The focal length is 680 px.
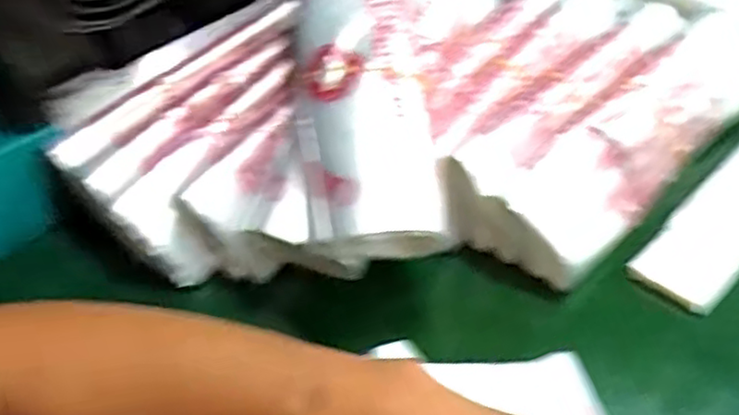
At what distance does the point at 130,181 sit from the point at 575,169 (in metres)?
0.34

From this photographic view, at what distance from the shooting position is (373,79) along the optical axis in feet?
1.60

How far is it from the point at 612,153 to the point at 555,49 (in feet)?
0.42

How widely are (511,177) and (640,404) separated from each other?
0.18 meters

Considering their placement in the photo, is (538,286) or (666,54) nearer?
(538,286)

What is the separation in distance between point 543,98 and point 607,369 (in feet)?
0.73

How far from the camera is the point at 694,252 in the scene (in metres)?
0.49

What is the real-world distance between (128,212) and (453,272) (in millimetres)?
254

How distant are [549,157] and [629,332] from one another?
0.14 metres

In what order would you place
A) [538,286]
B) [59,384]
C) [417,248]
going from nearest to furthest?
[59,384] < [417,248] < [538,286]

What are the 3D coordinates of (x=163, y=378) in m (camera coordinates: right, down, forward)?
(-0.085, 0.072, 0.289)

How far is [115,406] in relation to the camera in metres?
0.29

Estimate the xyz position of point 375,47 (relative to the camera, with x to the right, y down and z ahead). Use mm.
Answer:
(7, -115, 513)

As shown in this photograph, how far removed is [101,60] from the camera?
0.62 m

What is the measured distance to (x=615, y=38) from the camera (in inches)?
23.75

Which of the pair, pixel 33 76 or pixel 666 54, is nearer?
pixel 666 54

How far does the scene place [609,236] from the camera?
1.657ft

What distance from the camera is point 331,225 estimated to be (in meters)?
0.46

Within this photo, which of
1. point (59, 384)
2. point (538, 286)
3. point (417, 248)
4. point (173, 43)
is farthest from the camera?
point (173, 43)

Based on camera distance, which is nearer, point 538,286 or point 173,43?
point 538,286

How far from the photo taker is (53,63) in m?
0.62

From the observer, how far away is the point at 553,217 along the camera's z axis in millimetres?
494

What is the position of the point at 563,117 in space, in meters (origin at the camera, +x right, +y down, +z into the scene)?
(0.153, -0.069, 0.534)
